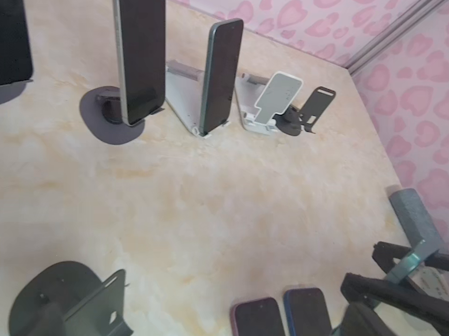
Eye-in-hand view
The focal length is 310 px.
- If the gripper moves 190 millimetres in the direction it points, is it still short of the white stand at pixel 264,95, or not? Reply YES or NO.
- YES
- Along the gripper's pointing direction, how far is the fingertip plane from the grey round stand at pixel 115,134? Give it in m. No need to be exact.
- Looks like 0.30 metres.
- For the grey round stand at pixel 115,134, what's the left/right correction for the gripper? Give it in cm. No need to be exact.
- For the grey round stand at pixel 115,134: 11 centimetres left.
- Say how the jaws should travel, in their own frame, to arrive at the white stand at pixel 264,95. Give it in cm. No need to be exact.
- In gripper coordinates, the offset from the fingertips to the white stand at pixel 264,95 is 10 centimetres right, 8 centimetres down and 42 centimetres forward.
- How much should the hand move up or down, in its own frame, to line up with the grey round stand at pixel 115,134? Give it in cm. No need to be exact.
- The gripper's vertical error to the grey round stand at pixel 115,134, expressed in its own frame, is 9 centimetres down.
